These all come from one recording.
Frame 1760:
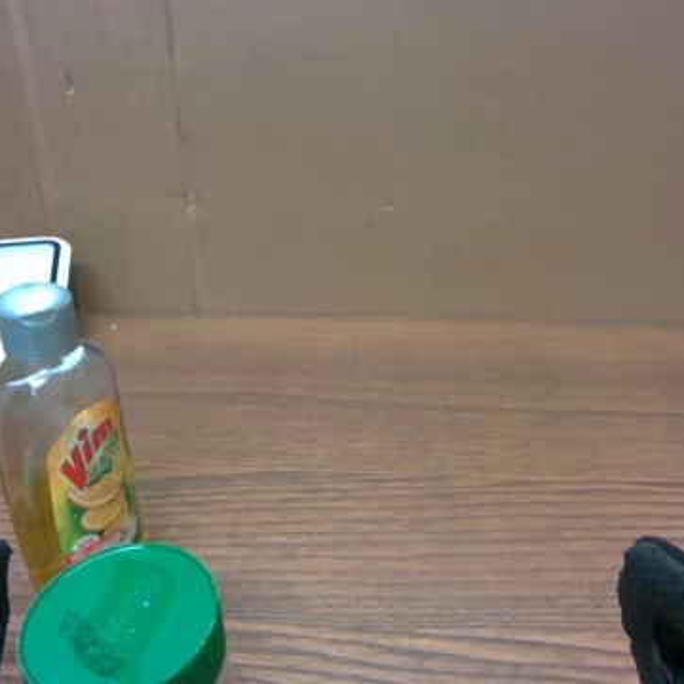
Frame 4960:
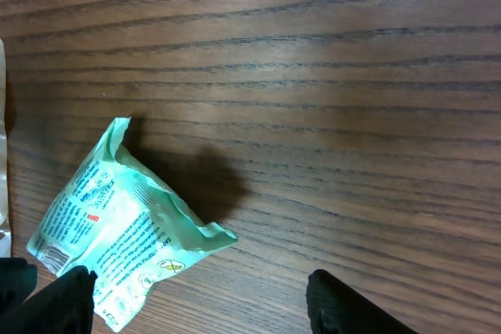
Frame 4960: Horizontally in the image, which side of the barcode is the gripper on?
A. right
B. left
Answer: A. right
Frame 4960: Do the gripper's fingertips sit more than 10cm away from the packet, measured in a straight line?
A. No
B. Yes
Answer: A. No
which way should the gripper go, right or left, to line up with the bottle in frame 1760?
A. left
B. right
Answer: A. left
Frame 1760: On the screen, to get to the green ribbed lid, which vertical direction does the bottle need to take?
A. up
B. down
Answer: B. down
